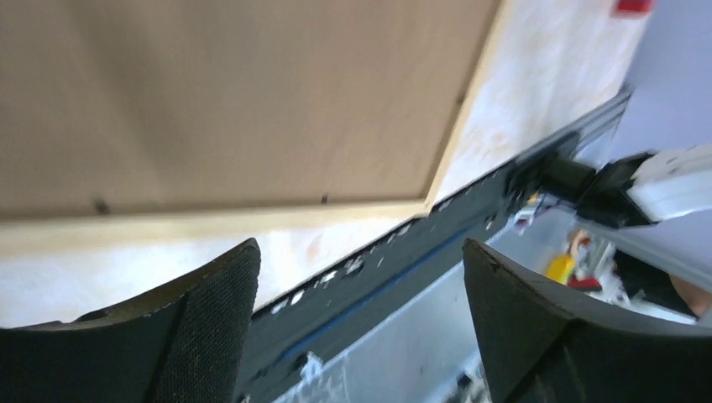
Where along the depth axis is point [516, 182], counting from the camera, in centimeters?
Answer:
47.7cm
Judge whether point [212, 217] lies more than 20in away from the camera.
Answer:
Nope
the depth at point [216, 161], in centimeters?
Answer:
20.1cm
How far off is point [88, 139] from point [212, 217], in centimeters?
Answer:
7.5cm
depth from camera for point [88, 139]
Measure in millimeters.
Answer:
157mm
